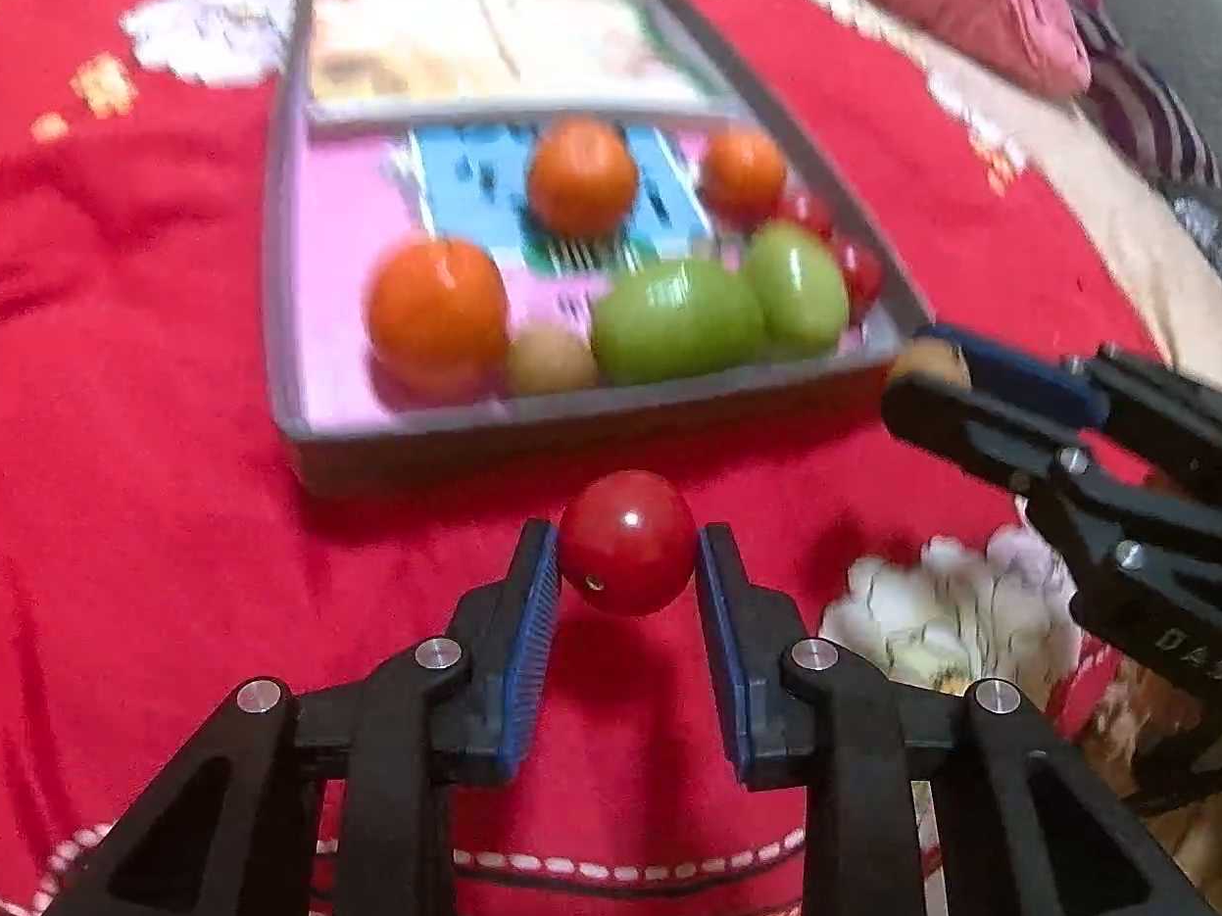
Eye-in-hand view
the depth move for the tray near 349,182 to reach the cherry tomato near 626,536, relative to the camera, is closer
Moving the tray near 349,182 over to the cherry tomato near 626,536 requires a horizontal shift in the frame to the right.
